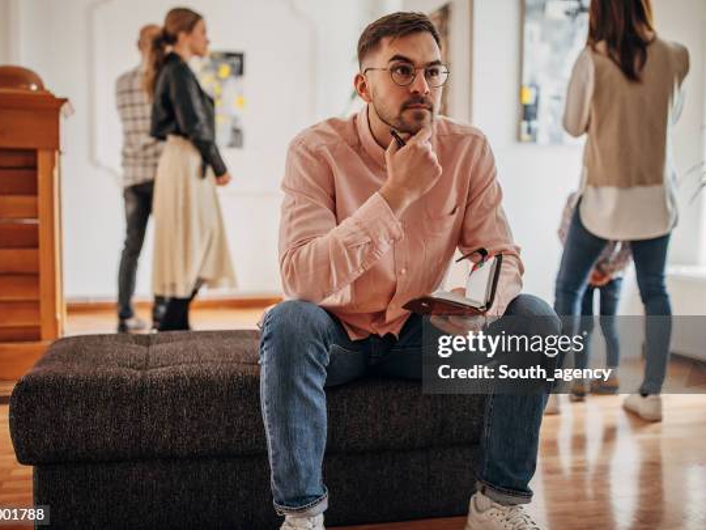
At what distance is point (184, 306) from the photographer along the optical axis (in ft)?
11.5

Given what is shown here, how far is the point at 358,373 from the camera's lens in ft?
5.15

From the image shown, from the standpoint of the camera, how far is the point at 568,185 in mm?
3507

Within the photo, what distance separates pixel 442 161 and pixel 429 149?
212 mm

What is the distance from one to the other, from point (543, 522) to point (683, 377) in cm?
163

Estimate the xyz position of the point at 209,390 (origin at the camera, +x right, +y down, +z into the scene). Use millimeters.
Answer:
(-274, 240, 1514)

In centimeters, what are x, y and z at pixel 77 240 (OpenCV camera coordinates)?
(-169, -15, 487)

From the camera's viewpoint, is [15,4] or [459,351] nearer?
[459,351]

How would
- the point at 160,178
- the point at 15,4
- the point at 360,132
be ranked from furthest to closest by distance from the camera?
the point at 15,4
the point at 160,178
the point at 360,132

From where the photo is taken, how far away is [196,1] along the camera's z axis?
4.92 metres

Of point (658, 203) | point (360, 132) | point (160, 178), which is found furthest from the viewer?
point (160, 178)

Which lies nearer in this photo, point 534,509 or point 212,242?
point 534,509

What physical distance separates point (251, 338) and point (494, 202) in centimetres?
70

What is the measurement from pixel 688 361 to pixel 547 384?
72.9 inches

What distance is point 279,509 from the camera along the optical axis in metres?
1.32

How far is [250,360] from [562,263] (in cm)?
126

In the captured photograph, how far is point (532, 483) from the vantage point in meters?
1.87

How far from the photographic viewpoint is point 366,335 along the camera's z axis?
1558 mm

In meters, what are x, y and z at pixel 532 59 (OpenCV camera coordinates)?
(0.77, -0.87, 3.38)

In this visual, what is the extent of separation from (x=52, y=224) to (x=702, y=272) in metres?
2.58

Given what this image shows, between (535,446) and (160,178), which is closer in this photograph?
(535,446)

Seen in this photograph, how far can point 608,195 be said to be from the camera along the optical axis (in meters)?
2.42

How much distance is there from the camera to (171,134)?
3428mm
